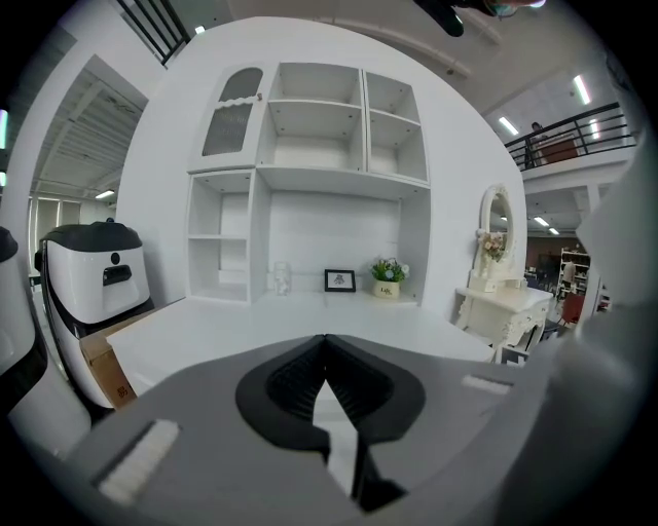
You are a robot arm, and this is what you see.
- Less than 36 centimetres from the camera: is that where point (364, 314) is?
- No.
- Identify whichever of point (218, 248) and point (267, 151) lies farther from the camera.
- Point (218, 248).
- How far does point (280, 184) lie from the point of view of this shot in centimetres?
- Approximately 64.9 centimetres.
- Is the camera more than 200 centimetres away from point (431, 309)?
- No.
